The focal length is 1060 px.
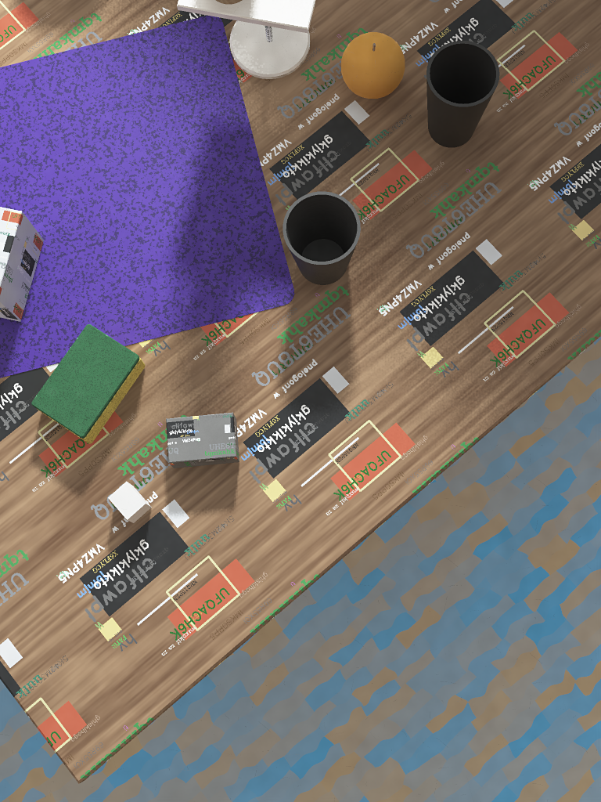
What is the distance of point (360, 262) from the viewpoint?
40.39 inches

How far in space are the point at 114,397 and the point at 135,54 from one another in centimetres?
36.5

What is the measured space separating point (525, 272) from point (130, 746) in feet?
3.10

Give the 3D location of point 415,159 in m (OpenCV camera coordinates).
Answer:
(0.114, -0.239, 1.046)

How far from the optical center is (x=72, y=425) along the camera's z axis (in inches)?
37.98

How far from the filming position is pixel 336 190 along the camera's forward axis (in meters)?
1.04

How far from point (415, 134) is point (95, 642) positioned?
57.6 centimetres

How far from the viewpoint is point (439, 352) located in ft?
3.29

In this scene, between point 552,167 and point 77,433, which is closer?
point 77,433

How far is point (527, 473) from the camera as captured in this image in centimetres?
161.1

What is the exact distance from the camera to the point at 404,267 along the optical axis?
102.3 centimetres

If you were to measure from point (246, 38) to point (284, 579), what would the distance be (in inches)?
21.29

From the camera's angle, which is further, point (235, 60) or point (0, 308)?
point (235, 60)

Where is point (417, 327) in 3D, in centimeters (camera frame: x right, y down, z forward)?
(11.2, -7.0, 101.0)

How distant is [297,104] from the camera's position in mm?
1063

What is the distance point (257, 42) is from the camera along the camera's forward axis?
3.511 ft
